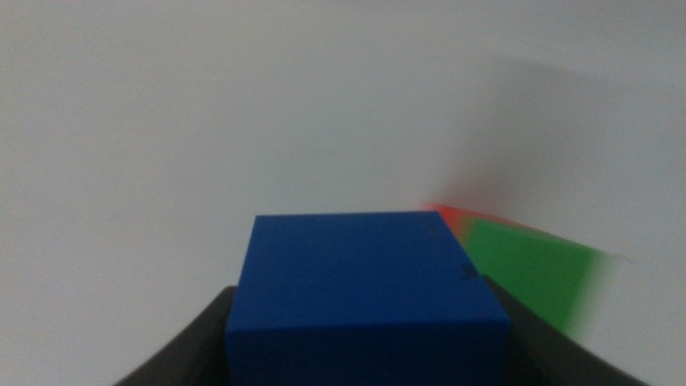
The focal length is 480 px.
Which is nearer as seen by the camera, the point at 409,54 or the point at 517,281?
the point at 517,281

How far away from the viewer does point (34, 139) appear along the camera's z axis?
0.262 meters

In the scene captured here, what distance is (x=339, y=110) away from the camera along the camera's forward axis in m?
0.287

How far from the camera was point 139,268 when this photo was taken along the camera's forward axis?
28.0 centimetres

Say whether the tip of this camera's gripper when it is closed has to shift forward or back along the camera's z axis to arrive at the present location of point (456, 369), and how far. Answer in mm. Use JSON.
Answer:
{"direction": "back", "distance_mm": 21}

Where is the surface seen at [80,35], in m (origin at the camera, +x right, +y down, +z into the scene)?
(-0.139, -0.084, 0.259)

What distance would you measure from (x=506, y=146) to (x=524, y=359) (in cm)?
24.2

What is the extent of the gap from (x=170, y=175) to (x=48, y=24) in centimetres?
9.9

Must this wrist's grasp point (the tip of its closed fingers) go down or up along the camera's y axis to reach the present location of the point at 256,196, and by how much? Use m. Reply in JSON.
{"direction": "up", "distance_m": 0.029}

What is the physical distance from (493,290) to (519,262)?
115mm

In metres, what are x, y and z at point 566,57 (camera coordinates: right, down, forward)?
(0.141, -0.086, 0.307)

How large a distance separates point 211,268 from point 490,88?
201 mm

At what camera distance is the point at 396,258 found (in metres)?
0.118

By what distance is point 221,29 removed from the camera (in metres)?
0.270

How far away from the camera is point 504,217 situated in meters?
0.314

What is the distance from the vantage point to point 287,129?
283mm

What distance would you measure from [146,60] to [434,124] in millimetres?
169

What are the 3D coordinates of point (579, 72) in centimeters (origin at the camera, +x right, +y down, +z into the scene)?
(15.0, -7.7, 31.0)

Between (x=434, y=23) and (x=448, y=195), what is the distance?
0.343 feet

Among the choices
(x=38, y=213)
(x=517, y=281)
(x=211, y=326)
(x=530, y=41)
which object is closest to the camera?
(x=211, y=326)

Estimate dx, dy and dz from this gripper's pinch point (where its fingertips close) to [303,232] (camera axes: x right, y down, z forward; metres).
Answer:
(-0.015, -0.020, 0.016)

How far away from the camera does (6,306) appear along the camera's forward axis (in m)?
0.271

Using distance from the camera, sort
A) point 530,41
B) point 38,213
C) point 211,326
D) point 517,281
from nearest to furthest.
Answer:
point 211,326 → point 517,281 → point 38,213 → point 530,41

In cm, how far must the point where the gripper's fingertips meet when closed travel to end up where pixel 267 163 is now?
17.8

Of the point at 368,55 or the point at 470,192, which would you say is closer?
the point at 368,55

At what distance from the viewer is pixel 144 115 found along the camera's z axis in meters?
0.270
